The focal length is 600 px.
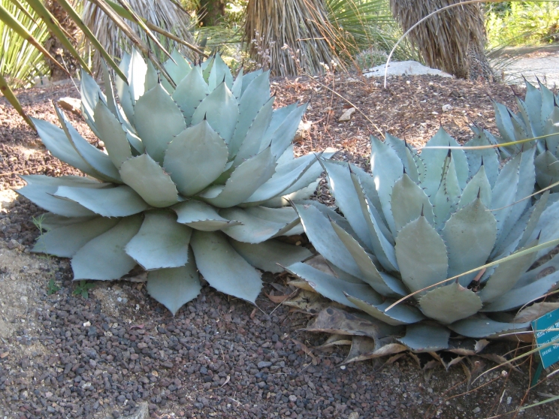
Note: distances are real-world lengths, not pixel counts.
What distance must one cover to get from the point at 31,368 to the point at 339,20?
267 inches

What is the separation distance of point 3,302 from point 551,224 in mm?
1930

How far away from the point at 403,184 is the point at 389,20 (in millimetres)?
7154

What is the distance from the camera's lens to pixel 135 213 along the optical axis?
2400 millimetres

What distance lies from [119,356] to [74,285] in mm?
385

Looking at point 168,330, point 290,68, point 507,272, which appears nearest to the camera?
point 507,272

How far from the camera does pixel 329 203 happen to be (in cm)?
275

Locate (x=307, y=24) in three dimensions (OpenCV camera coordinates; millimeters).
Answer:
(321, -2109, 6768)

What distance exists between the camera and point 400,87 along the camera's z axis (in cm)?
398

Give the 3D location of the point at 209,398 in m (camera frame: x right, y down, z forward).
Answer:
(-0.23, 0.61, 1.95)

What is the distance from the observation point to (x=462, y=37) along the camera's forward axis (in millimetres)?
6374

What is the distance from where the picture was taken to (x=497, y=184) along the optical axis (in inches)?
83.4

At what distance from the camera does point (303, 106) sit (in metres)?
2.64

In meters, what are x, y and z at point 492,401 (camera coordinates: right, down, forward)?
(0.67, 0.60, 1.87)

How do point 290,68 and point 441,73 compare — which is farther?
point 290,68

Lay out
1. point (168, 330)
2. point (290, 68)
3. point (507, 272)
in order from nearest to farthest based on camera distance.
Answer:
1. point (507, 272)
2. point (168, 330)
3. point (290, 68)

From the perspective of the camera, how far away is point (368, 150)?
318 cm

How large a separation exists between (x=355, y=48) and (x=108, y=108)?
5.03 metres

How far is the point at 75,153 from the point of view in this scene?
2.49m

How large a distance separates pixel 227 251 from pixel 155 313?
0.37 metres

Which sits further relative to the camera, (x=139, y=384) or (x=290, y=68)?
(x=290, y=68)

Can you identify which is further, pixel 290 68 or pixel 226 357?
pixel 290 68

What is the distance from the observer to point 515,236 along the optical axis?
6.76ft
